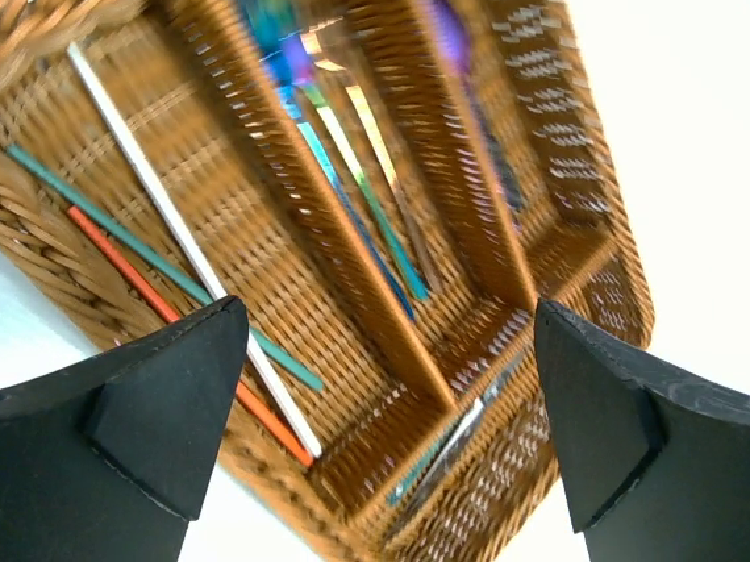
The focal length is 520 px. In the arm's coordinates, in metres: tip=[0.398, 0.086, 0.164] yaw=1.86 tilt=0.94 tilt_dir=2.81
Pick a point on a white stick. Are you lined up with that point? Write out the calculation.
White stick: at (123, 134)
Going straight down, the gripper lands at: (224, 247)
Gap right in the picture: about -0.042 m
Gap up in the picture: about 0.054 m
Picture right, in the arm's axes = (cos(yaw), sin(yaw)) = (cos(1.86), sin(1.86)) = (-0.285, 0.958)
Picture up, in the arm's axes = (-sin(yaw), cos(yaw)) = (-0.958, -0.285)
Move = gap right * picture right + gap up * picture up = -0.042 * (-0.285, 0.958) + 0.054 * (-0.958, -0.285) = (-0.040, -0.056) m
Goal = tip + move = (0.398, 0.086) + (-0.040, -0.056) = (0.358, 0.030) m
Distance to move = sqrt((-0.040)^2 + (-0.056)^2) = 0.069 m
Lined up (within 0.02 m)? 0.069 >= 0.02, so no
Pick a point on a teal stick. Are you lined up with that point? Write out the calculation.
Teal stick: at (55, 186)
Going straight down, the gripper lands at: (224, 247)
Gap right in the picture: about -0.068 m
Gap up in the picture: about 0.033 m
Picture right, in the arm's axes = (cos(yaw), sin(yaw)) = (cos(1.86), sin(1.86)) = (-0.285, 0.958)
Picture up, in the arm's axes = (-sin(yaw), cos(yaw)) = (-0.958, -0.285)
Move = gap right * picture right + gap up * picture up = -0.068 * (-0.285, 0.958) + 0.033 * (-0.958, -0.285) = (-0.012, -0.075) m
Goal = tip + move = (0.398, 0.086) + (-0.012, -0.075) = (0.386, 0.011) m
Distance to move = sqrt((-0.012)^2 + (-0.075)^2) = 0.076 m
Lined up (within 0.02 m)? 0.076 >= 0.02, so no
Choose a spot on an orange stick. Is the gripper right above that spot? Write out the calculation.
Orange stick: at (251, 403)
Going straight down, the gripper lands at: (224, 247)
Gap right in the picture: about 0.007 m
Gap up in the picture: about -0.084 m
Picture right, in the arm's axes = (cos(yaw), sin(yaw)) = (cos(1.86), sin(1.86)) = (-0.285, 0.958)
Picture up, in the arm's axes = (-sin(yaw), cos(yaw)) = (-0.958, -0.285)
Move = gap right * picture right + gap up * picture up = 0.007 * (-0.285, 0.958) + (-0.084) * (-0.958, -0.285) = (0.078, 0.031) m
Goal = tip + move = (0.398, 0.086) + (0.078, 0.031) = (0.476, 0.117) m
Distance to move = sqrt(0.078^2 + 0.031^2) = 0.084 m
Lined up (within 0.02 m)? 0.084 >= 0.02, so no
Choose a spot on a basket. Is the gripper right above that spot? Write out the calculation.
Basket: at (299, 292)
Going straight down, the gripper lands at: (224, 247)
Gap right in the picture: about 0.041 m
Gap up in the picture: about -0.030 m
Picture right, in the arm's axes = (cos(yaw), sin(yaw)) = (cos(1.86), sin(1.86)) = (-0.285, 0.958)
Picture up, in the arm's axes = (-sin(yaw), cos(yaw)) = (-0.958, -0.285)
Move = gap right * picture right + gap up * picture up = 0.041 * (-0.285, 0.958) + (-0.030) * (-0.958, -0.285) = (0.017, 0.048) m
Goal = tip + move = (0.398, 0.086) + (0.017, 0.048) = (0.415, 0.134) m
Distance to move = sqrt(0.017^2 + 0.048^2) = 0.051 m
Lined up (within 0.02 m)? 0.051 >= 0.02, so no
